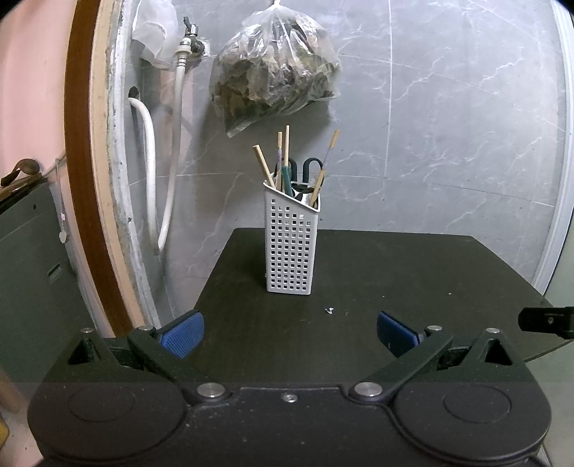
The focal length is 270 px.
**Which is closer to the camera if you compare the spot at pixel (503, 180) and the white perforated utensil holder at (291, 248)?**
It looks like the white perforated utensil holder at (291, 248) is nearer.

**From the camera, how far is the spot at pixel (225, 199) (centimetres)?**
Estimated at 64.9 cm.

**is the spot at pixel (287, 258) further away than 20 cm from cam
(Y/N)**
Y

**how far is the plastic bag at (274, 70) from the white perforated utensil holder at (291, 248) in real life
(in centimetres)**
Straight line: 31.4 cm.

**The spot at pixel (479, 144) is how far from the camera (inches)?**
It's roughly 22.7 in from the lens.

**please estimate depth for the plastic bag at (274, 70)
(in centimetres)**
Somewhere near 40.2 cm.

